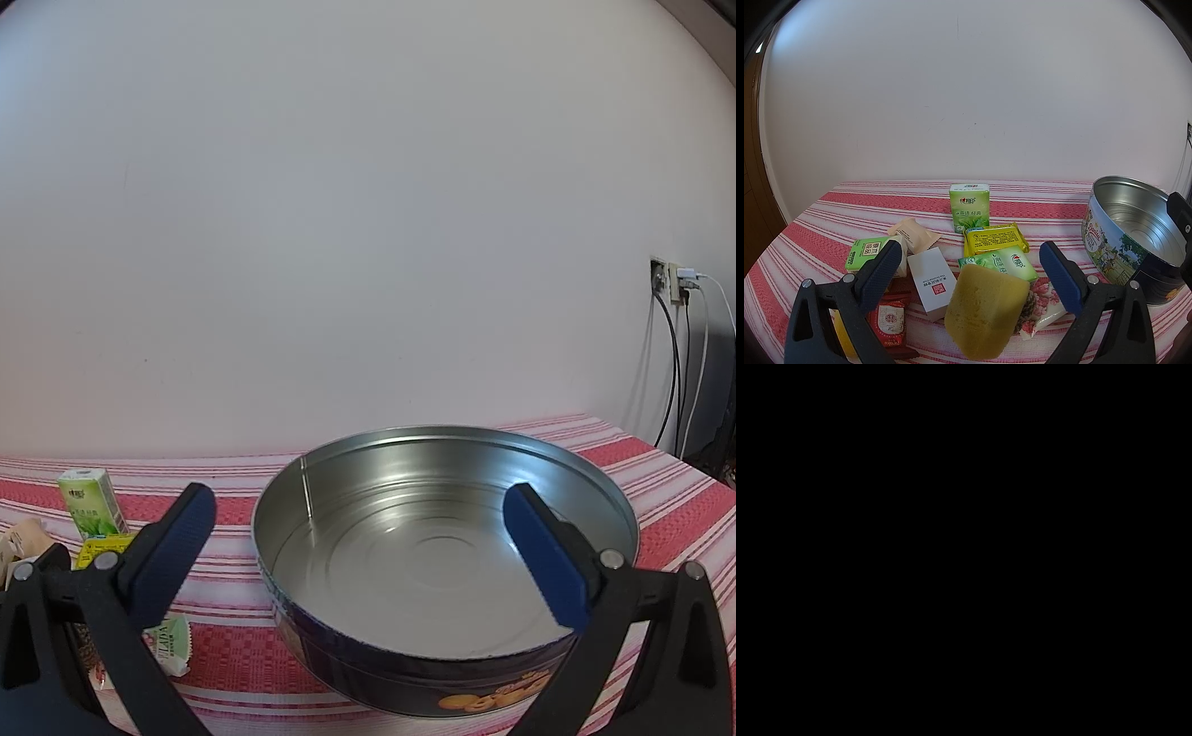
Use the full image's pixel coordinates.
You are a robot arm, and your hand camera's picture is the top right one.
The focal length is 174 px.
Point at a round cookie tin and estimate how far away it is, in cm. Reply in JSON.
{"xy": [1108, 246], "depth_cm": 14.3}
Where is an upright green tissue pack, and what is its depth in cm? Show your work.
Pixel: (969, 207)
Opposite edges: (951, 208), (989, 208)
Size in the image = 989 - 951 = 38 px
Actual size ≈ 5.2 cm
Distance from the camera = focal length × actual size / size in the image = 174 × 5.2 / 38 = 23.8 cm
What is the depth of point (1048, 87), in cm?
29.4
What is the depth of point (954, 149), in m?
0.403
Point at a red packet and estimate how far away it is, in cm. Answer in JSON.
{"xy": [889, 322], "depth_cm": 11.4}
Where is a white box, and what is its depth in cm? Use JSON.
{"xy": [933, 283], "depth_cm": 15.1}
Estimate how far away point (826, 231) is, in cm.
24.0
